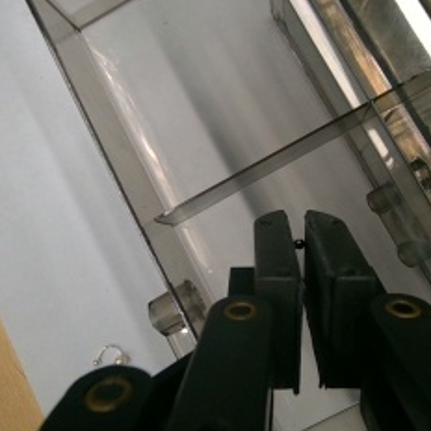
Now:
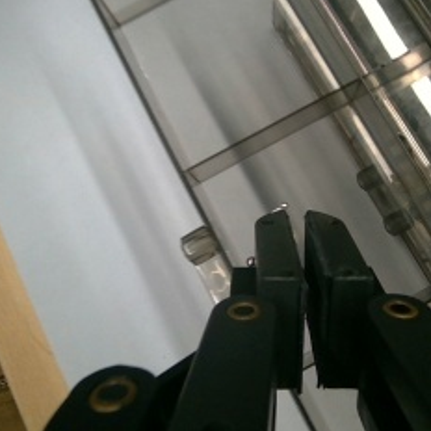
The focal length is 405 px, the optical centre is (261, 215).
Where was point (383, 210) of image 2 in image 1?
[397, 238]
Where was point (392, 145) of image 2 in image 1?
[410, 168]
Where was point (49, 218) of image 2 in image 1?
[23, 239]
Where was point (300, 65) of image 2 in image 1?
[302, 62]
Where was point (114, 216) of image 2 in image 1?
[94, 237]
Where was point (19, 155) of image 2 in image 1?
out of view
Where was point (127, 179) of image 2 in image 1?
[107, 195]
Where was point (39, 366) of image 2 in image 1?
[21, 396]
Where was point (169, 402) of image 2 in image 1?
on the gripper
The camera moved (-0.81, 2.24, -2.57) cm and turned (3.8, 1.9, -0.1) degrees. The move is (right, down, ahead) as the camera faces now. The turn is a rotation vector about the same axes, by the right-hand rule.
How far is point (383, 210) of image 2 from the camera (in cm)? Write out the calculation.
In image 1: (397, 238)
Lens distortion: small
Without the rotation = (397, 238) rotated by (-3.8, -1.9, 0.1) degrees = (383, 265)
Parallax in y = 265 − 210 = 55 px
Pixels from centre = 265 − 215 = 50 px
Depth = (focal length × move down − pixels from centre × move ahead) ÷ parallax = (405 × 2.24 − 50 × (-2.57)) ÷ 55 = (907.2 − (-128.5)) ÷ 55 = 1035.7 ÷ 55 = 18.8 cm
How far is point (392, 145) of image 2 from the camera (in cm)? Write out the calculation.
In image 1: (410, 168)
Lens distortion: small
Without the rotation = (410, 168) rotated by (-3.8, -1.9, 0.1) degrees = (394, 196)
Parallax in y = 196 − 145 = 51 px
Pixels from centre = 196 − 215 = -19 px
Depth = (focal length × move down − pixels from centre × move ahead) ÷ parallax = (405 × 2.24 − (-19) × (-2.57)) ÷ 51 = (907.2 − 48.83) ÷ 51 = 858.37 ÷ 51 = 16.8 cm
